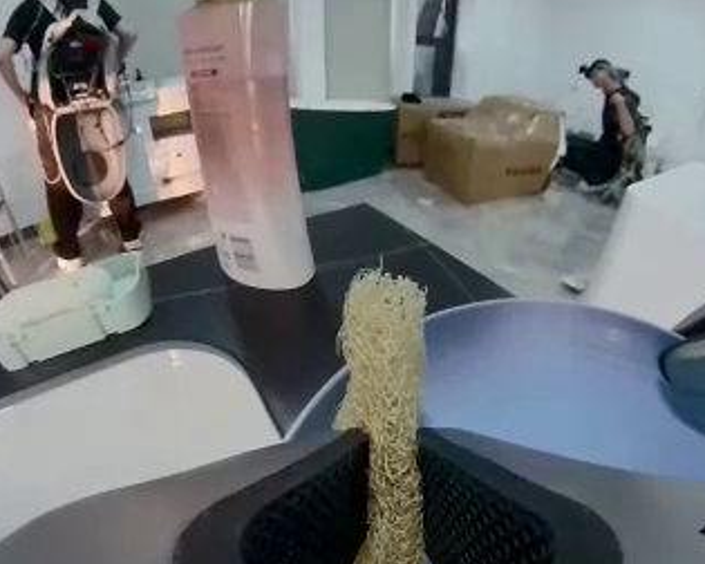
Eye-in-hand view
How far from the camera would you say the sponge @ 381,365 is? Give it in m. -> It's 0.095m away.
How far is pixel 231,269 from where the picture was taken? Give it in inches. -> 9.7in or so.
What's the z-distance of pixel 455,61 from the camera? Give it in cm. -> About 320.0cm from the camera.
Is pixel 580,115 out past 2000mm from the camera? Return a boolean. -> true
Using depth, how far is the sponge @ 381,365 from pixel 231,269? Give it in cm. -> My estimate is 18.4cm.
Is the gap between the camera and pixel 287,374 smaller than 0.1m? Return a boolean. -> false
